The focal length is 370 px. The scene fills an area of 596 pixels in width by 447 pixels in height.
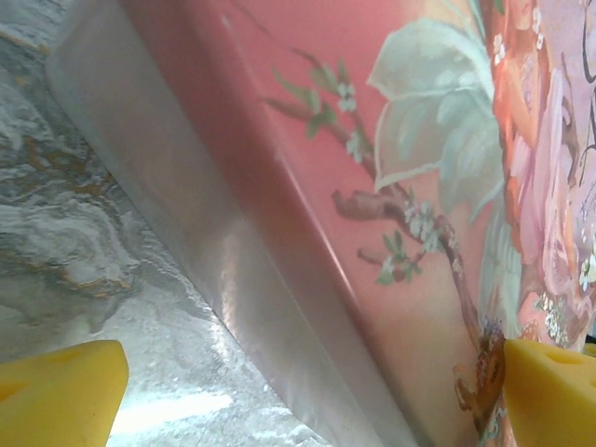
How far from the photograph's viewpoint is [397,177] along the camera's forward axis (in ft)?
0.233

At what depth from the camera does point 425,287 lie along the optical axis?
7.6cm

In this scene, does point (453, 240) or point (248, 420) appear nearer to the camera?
point (453, 240)

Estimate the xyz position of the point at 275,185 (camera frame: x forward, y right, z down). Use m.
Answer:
(0.060, -0.004, -0.006)

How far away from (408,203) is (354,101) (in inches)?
0.90

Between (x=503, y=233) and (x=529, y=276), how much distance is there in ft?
0.070

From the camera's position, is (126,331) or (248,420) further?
(248,420)

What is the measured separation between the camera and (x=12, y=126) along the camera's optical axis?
0.090m

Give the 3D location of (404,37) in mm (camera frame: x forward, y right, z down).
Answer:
(71, 20, -37)

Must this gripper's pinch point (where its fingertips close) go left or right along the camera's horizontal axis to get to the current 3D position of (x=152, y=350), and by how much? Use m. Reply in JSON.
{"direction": "left", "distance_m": 0.050}

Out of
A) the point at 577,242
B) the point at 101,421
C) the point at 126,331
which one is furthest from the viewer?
the point at 577,242

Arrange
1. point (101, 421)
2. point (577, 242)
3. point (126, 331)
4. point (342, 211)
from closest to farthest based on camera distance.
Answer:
point (342, 211)
point (101, 421)
point (126, 331)
point (577, 242)

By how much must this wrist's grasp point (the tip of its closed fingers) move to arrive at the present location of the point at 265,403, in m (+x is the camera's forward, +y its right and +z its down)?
(0.058, -0.017, 0.039)

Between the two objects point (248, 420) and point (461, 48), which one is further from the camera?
point (248, 420)

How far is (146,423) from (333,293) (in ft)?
0.307

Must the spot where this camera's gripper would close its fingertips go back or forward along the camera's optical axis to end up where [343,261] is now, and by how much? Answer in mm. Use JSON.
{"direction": "back", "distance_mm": 29}

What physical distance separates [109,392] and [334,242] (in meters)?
0.069

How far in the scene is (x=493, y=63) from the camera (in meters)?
0.089

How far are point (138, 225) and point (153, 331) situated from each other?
0.035 m

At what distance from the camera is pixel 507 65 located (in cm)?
9.3

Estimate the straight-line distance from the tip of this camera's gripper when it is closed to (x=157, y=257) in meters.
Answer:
0.058

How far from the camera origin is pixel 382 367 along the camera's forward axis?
7.1 cm

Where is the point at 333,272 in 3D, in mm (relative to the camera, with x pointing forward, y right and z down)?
(64, 5, 8)

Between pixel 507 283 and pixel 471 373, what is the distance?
0.026 m

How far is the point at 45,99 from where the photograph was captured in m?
0.093

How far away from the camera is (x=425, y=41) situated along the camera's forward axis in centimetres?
7.4

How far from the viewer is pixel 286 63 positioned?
5.7cm
